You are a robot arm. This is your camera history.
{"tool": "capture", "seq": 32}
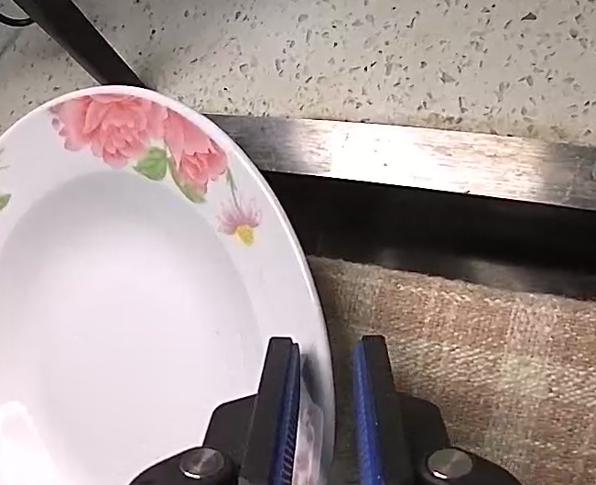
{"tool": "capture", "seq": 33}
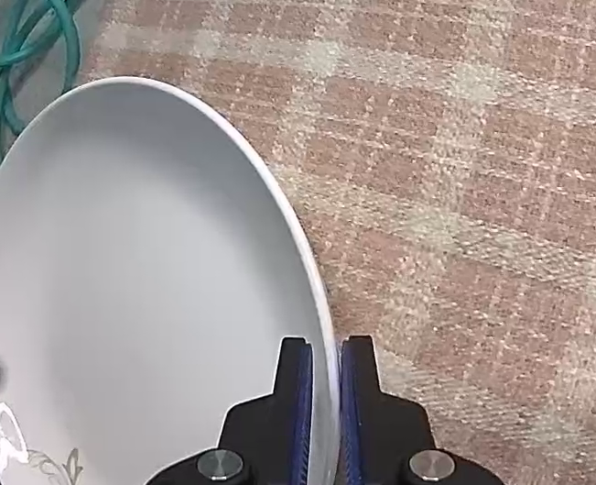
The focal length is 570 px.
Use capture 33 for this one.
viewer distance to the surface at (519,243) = 5 inches
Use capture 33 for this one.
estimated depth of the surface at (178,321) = 7 inches
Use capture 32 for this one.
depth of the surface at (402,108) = 7 inches
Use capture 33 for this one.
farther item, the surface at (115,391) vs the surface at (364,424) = the surface at (115,391)
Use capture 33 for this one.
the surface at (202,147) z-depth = 6 inches
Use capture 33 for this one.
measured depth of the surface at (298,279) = 6 inches
